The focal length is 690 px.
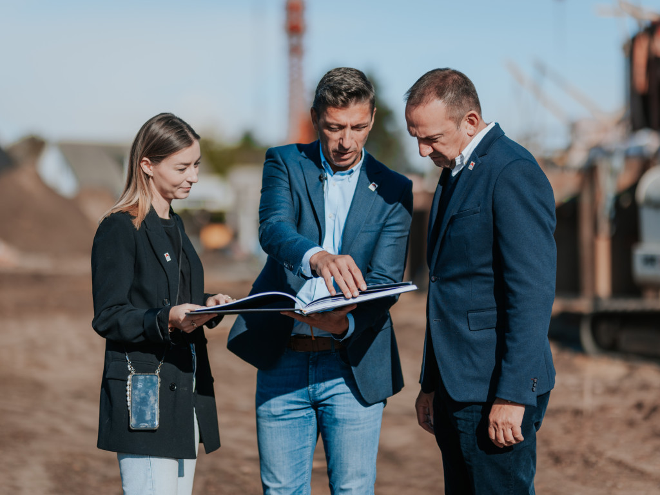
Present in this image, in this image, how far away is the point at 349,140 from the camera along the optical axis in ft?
9.38

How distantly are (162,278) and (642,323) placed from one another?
33.5ft

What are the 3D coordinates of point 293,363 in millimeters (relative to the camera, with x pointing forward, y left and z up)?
(3004, 158, -504)

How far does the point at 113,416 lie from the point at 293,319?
0.83m

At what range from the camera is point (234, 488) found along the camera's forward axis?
550 centimetres

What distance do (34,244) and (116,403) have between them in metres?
36.6

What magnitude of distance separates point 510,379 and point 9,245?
37.2 meters

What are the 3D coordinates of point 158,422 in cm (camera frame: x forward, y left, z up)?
(265, 66, -67)

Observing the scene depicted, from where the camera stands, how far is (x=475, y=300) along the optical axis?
263 cm

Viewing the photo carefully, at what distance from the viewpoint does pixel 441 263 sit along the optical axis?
273cm

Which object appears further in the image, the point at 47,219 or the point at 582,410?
the point at 47,219

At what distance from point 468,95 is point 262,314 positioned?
1261 mm

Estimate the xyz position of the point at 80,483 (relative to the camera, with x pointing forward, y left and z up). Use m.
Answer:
(5.59, 2.02, -1.91)

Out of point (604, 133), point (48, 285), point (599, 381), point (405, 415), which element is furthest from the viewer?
point (604, 133)

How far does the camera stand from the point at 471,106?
8.82 feet

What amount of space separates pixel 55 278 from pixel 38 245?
13335 mm

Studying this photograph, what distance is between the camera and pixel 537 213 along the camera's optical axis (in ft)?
8.20

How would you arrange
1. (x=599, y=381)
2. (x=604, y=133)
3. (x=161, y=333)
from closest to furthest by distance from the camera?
(x=161, y=333) → (x=599, y=381) → (x=604, y=133)

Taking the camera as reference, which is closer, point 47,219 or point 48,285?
point 48,285

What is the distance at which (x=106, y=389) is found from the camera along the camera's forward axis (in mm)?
2664

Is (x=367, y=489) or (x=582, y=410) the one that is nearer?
(x=367, y=489)

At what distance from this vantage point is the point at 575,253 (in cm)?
1512

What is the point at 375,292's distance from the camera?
8.52 feet
